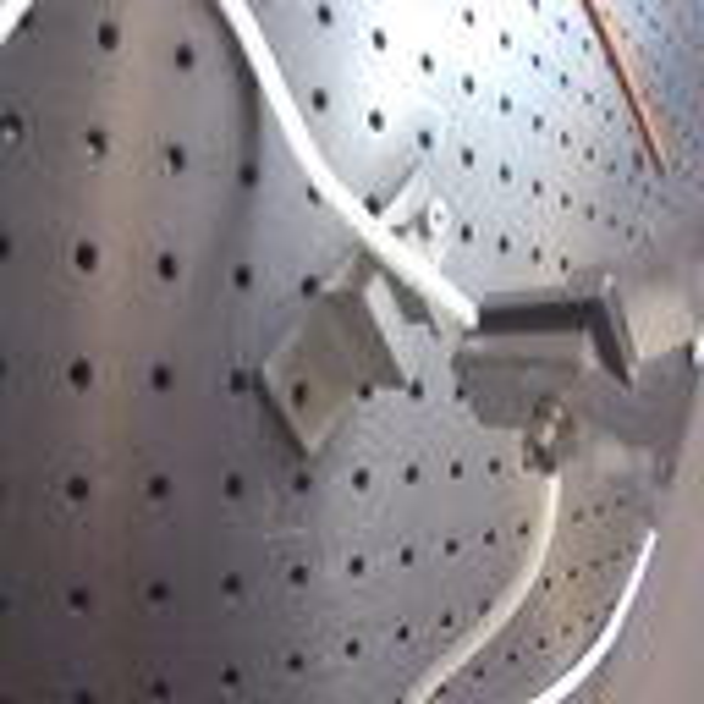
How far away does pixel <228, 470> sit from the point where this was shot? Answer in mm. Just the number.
176

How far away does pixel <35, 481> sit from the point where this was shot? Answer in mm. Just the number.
141

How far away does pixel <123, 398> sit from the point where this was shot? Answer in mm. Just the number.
156

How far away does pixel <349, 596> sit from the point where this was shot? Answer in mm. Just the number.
205

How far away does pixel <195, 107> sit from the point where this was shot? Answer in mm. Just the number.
165

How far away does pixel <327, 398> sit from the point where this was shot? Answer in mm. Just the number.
194

